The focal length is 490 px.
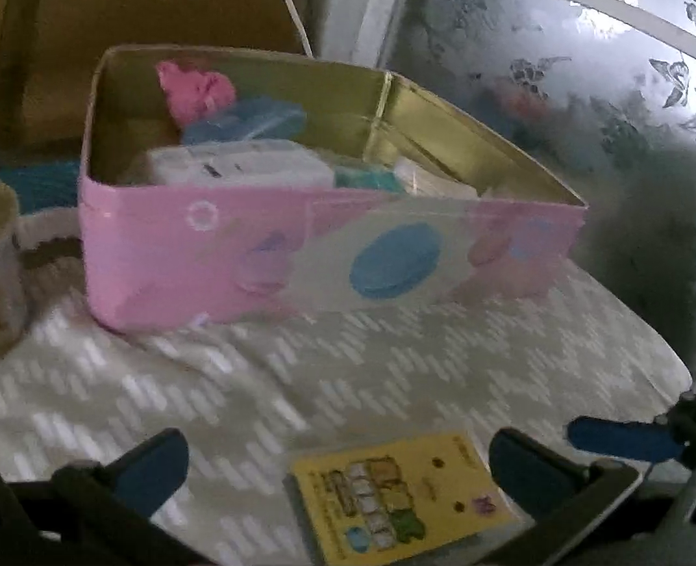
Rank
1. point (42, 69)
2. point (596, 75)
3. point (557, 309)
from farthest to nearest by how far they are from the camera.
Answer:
point (596, 75)
point (42, 69)
point (557, 309)

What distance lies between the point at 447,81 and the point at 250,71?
0.247 m

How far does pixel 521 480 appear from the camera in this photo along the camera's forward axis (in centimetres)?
10.3

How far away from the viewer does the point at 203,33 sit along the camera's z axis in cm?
43.2

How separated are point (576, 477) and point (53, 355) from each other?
0.593 ft

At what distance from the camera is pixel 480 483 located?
162mm

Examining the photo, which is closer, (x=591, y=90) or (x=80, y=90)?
(x=80, y=90)

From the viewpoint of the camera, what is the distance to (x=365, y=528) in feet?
0.461

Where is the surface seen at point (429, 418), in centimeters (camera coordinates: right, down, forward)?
(3.4, 5.5, 19.3)

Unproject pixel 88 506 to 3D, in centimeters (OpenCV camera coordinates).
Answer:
(-4.5, 3.8, 6.8)

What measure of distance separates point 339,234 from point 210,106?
219 mm

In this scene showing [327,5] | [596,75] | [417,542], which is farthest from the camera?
[327,5]

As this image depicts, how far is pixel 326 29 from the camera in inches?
22.36

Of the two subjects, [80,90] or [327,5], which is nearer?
[80,90]

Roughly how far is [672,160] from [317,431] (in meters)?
0.433

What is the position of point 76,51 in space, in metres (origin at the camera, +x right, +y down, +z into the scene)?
(-0.247, -0.218, 0.358)

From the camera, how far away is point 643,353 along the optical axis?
28.9cm

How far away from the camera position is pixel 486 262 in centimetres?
25.4

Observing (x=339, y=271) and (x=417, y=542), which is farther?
(x=339, y=271)

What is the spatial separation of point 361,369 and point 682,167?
39.7cm

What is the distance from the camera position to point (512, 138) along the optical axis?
0.507 metres

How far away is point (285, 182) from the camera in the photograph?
0.233 m

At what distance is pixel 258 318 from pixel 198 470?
0.257ft
